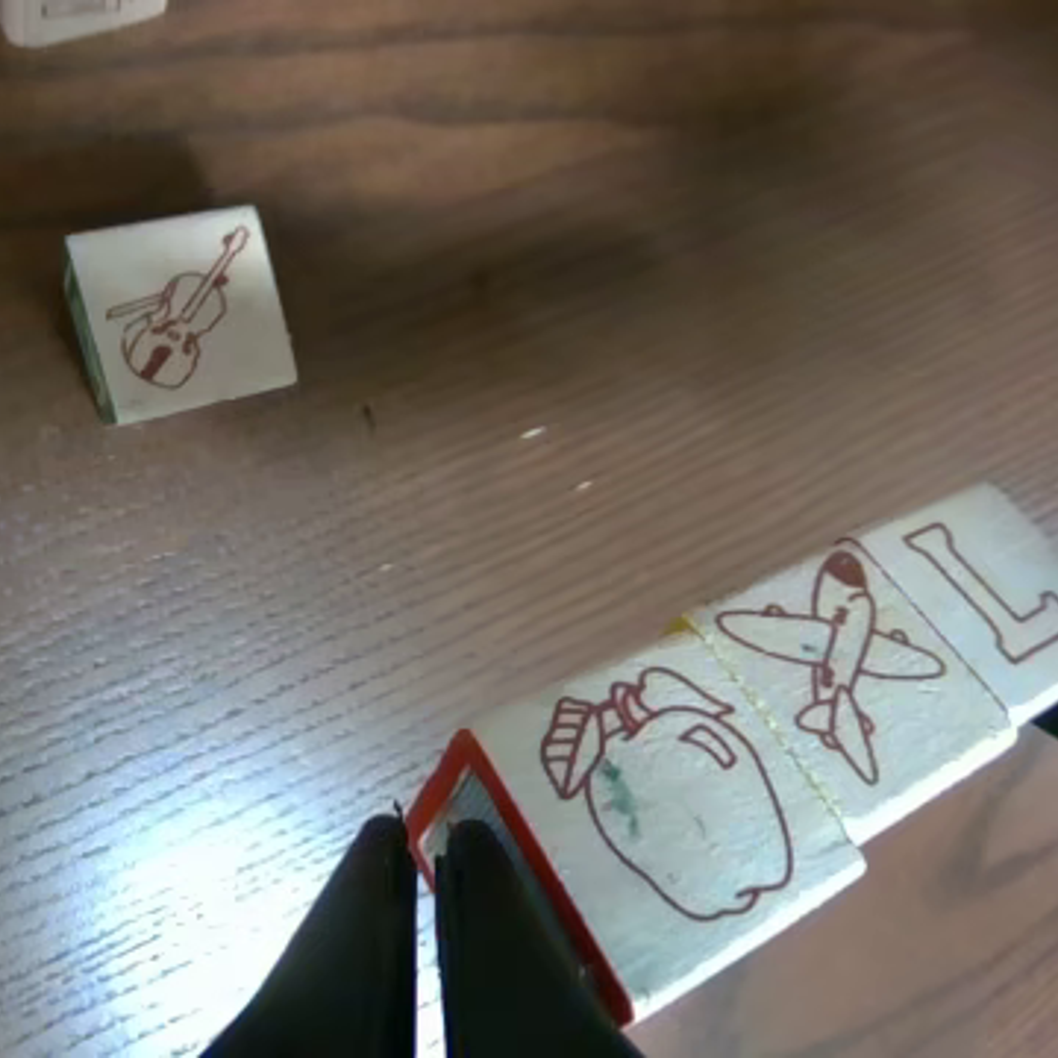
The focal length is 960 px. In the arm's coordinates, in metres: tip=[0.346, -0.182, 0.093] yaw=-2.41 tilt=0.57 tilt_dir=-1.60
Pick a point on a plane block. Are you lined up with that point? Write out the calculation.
Plane block: pixel (836, 662)
Spot straight below the gripper: (213, 674)
Error right in the picture ≈ 0.046 m
Error up in the picture ≈ 0.019 m
Picture right, in the arm's axes = (cos(yaw), sin(yaw)) = (cos(-2.41), sin(-2.41)) = (-0.744, -0.668)
Picture up, in the arm's axes = (-sin(yaw), cos(yaw)) = (0.668, -0.744)
Move = error right * picture right + error up * picture up = 0.046 * (-0.744, -0.668) + 0.019 * (0.668, -0.744) = (-0.022, -0.045) m
New position = tip + move = (0.346, -0.182) + (-0.022, -0.045) = (0.324, -0.227) m
Distance to move = sqrt((-0.022)^2 + (-0.045)^2) = 0.050 m
Lined up (within 0.02 m)? 0.050 >= 0.02, so no
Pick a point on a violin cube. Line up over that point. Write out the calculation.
Violin cube: pixel (180, 312)
Spot straight below the gripper: (213, 674)
Error right in the picture ≈ -0.012 m
Error up in the picture ≈ 0.065 m
Picture right, in the arm's axes = (cos(yaw), sin(yaw)) = (cos(-2.41), sin(-2.41)) = (-0.744, -0.668)
Picture up, in the arm's axes = (-sin(yaw), cos(yaw)) = (0.668, -0.744)
Move = error right * picture right + error up * picture up = -0.012 * (-0.744, -0.668) + 0.065 * (0.668, -0.744) = (0.052, -0.040) m
New position = tip + move = (0.346, -0.182) + (0.052, -0.040) = (0.398, -0.222) m
Distance to move = sqrt(0.052^2 + (-0.040)^2) = 0.066 m
Lined up to begin with (within 0.02 m)? 0.066 >= 0.02, so no
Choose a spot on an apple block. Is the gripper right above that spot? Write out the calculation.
Apple block: pixel (689, 809)
Spot straight below the gripper: (213, 674)
Error right in the picture ≈ 0.022 m
Error up in the picture ≈ 0.008 m, ignoring height (the point only appears below the landing spot because of the viewpoint)
Picture right, in the arm's axes = (cos(yaw), sin(yaw)) = (cos(-2.41), sin(-2.41)) = (-0.744, -0.668)
Picture up, in the arm's axes = (-sin(yaw), cos(yaw)) = (0.668, -0.744)
Move = error right * picture right + error up * picture up = 0.022 * (-0.744, -0.668) + 0.008 * (0.668, -0.744) = (-0.011, -0.021) m
New position = tip + move = (0.346, -0.182) + (-0.011, -0.021) = (0.335, -0.203) m
Distance to move = sqrt((-0.011)^2 + (-0.021)^2) = 0.024 m
Lined up (within 0.02 m)? 0.024 >= 0.02, so no
